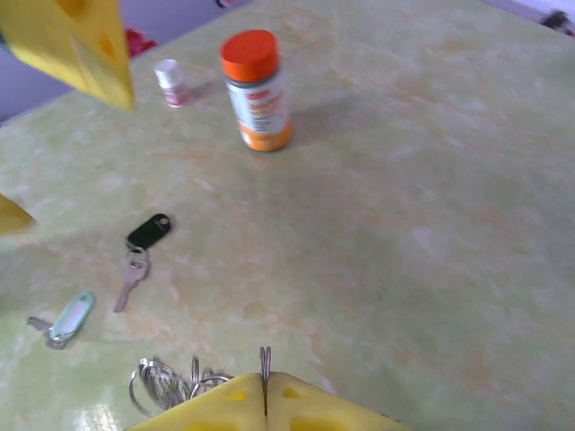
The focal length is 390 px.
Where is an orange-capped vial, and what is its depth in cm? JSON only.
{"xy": [249, 54], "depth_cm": 33.3}
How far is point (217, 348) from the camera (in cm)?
30.9
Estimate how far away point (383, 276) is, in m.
0.316
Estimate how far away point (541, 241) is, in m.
0.307
